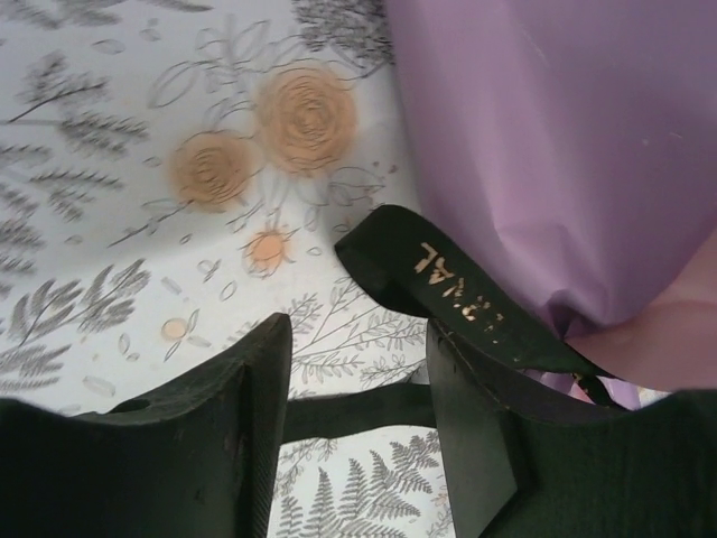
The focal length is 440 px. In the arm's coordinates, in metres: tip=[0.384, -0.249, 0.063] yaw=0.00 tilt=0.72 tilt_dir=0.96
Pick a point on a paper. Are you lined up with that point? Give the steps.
Paper: pixel (560, 147)
Going straight down, the gripper lands at: (306, 281)
Error right in the picture ≈ 0.073 m
Error up in the picture ≈ 0.057 m
Picture right, in the arm's axes = (cos(yaw), sin(yaw)) = (cos(0.00), sin(0.00)) = (1.000, 0.000)
Picture up, in the arm's axes = (-sin(yaw), cos(yaw)) = (0.000, 1.000)
Move = error right × picture right + error up × picture up = 0.073 × (1.000, 0.000) + 0.057 × (0.000, 1.000) = (0.073, 0.057) m
New position = tip + move = (0.384, -0.249) + (0.073, 0.057) = (0.457, -0.192) m
Distance to move = √(0.073² + 0.057²) = 0.093 m
Lined up (within 0.02 m)? 0.093 ≥ 0.02, so no
